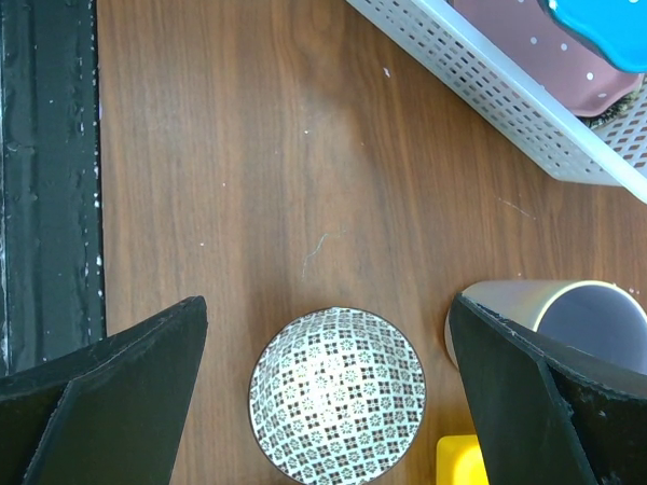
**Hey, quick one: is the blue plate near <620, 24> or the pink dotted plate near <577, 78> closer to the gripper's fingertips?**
the blue plate

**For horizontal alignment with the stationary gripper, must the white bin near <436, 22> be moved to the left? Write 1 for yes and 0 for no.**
1

